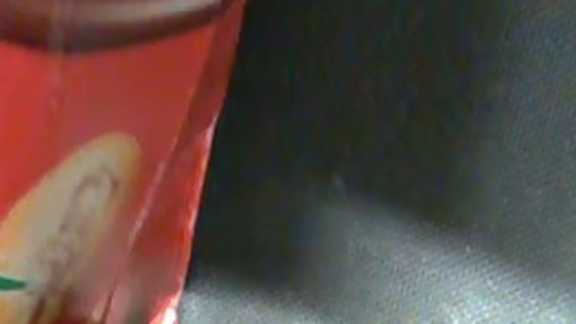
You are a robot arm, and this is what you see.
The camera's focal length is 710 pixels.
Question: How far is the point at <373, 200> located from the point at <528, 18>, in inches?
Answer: 1.2 inches.

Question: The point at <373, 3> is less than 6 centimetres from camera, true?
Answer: No.

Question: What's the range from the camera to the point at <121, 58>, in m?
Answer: 0.076 metres.

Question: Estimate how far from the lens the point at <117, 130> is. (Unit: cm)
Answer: 7.9 centimetres.

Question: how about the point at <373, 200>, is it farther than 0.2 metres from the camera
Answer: No.

